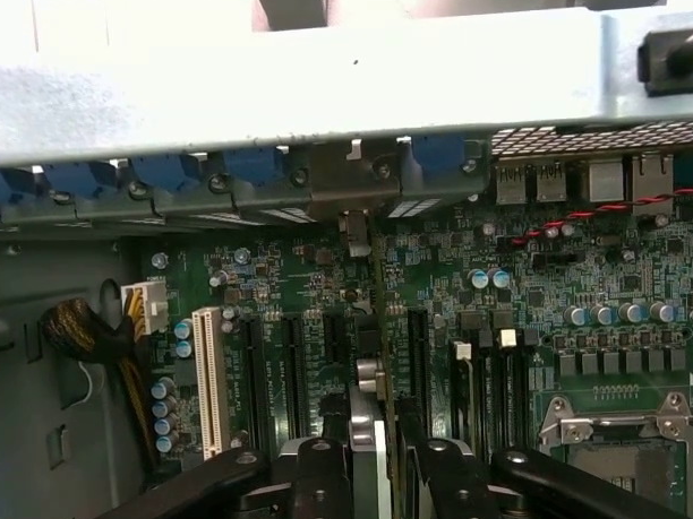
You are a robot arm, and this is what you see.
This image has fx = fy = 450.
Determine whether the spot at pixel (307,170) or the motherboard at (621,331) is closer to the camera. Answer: the spot at pixel (307,170)
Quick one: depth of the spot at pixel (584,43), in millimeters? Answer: 66 millimeters
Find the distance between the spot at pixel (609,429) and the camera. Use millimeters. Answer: 212 millimeters
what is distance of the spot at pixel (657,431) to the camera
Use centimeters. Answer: 21.3 centimeters
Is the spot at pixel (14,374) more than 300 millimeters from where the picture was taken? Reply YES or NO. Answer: NO
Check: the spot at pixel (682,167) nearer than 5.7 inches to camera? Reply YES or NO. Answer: NO
